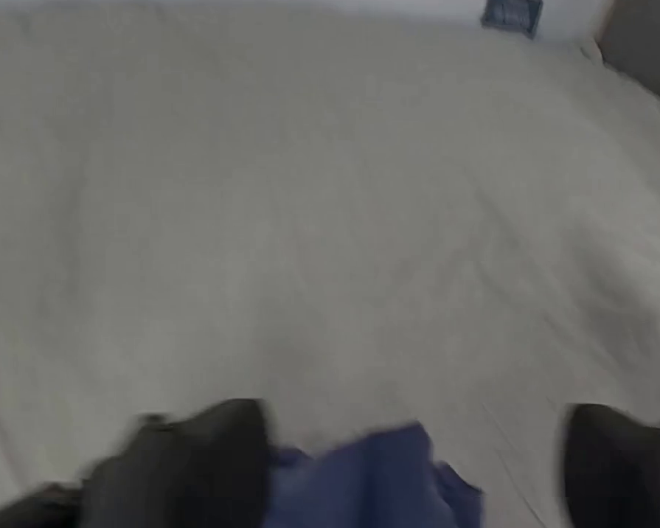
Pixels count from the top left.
The spot at (492, 504) appears at a camera distance of 25 cm.
Seen from the camera, the spot at (273, 323) lies at a depth of 33 cm.
Of the spot at (577, 210) and the spot at (589, 361), the lower depth value goes to the spot at (589, 361).
The distance from the camera to the spot at (190, 263) is 35 cm.
Of the two, the spot at (124, 301) and the spot at (422, 151), the farther is the spot at (422, 151).
Measured point to point, the spot at (190, 263) and the spot at (577, 210) are 44 cm apart.
Measured point to point, the spot at (422, 151) and the spot at (124, 301) are 37 cm apart.
